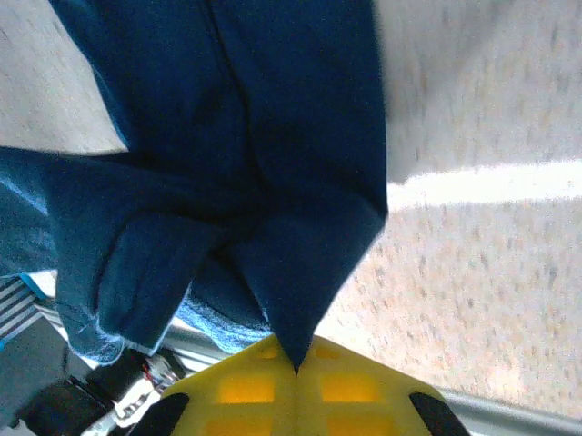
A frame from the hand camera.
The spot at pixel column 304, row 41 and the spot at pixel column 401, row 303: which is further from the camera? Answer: spot at pixel column 401, row 303
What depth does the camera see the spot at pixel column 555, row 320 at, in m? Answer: 0.164
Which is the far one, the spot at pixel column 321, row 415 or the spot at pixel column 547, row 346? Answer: spot at pixel column 547, row 346
